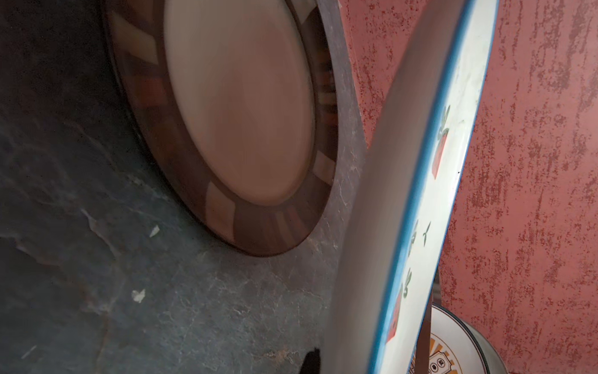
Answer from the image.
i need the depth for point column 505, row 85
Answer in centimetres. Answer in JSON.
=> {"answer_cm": 38.2}
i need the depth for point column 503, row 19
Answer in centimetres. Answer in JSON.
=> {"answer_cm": 34.8}
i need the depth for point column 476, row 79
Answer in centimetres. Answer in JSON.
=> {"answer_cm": 13.9}
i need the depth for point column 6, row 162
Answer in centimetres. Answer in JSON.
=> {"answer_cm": 11.1}
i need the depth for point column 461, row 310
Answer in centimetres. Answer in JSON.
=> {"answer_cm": 67.6}
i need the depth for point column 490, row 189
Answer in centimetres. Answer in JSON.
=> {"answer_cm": 47.1}
